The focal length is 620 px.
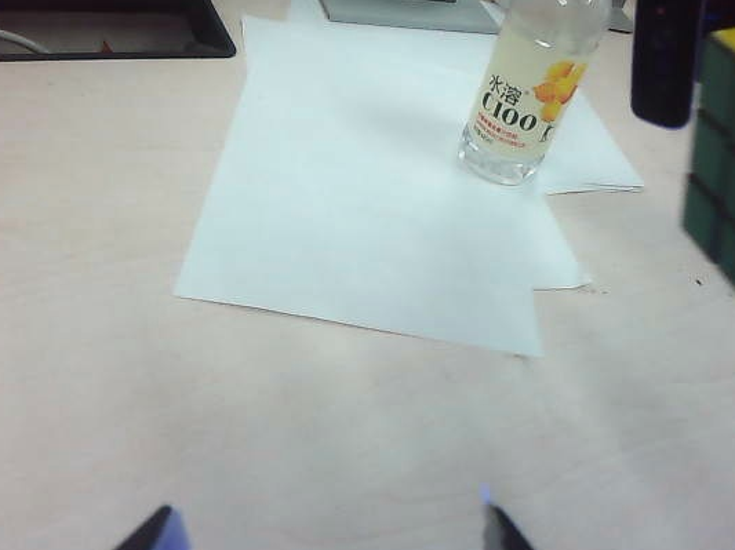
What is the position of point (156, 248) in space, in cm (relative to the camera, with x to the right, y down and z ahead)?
(-11.8, -1.5, 35.7)

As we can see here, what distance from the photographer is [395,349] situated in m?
0.345

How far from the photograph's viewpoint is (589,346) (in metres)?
0.377

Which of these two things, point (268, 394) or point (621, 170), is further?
point (621, 170)

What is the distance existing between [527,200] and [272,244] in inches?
7.80

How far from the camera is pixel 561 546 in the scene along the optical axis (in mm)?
291

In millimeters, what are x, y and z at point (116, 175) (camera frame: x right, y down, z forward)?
(-153, -61, 388)

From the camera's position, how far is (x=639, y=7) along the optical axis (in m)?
0.231

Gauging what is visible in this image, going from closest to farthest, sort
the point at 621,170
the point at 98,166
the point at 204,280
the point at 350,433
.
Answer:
the point at 350,433
the point at 204,280
the point at 98,166
the point at 621,170

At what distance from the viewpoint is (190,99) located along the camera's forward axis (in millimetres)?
453

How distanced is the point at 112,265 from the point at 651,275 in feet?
1.142

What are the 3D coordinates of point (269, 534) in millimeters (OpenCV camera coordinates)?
(-41, 109, 269)

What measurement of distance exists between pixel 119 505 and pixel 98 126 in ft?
0.834

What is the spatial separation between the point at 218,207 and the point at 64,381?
138 mm

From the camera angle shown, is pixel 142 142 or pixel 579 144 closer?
pixel 142 142

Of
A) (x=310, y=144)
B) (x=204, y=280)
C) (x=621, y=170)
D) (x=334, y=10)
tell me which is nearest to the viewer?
(x=204, y=280)

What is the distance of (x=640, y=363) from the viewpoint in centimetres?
37.7

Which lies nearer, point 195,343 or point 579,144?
point 195,343

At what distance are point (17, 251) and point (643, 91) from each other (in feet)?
1.026

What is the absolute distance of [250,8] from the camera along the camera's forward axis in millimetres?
557

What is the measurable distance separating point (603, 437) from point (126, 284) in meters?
0.267

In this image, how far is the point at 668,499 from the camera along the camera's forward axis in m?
0.319

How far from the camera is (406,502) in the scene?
0.290 metres
